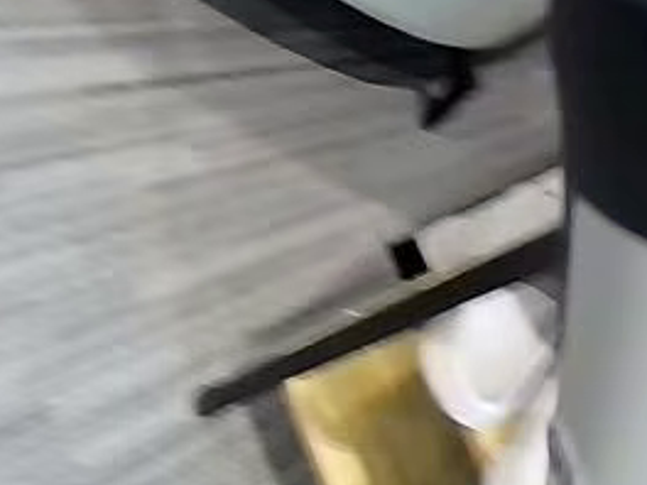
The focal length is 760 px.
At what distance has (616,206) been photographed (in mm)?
81

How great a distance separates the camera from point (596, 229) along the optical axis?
8.6cm

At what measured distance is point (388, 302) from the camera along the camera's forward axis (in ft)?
1.75

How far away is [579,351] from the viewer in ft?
0.33

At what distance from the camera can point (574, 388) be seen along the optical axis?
0.10 m

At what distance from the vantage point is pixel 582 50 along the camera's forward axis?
0.07 metres
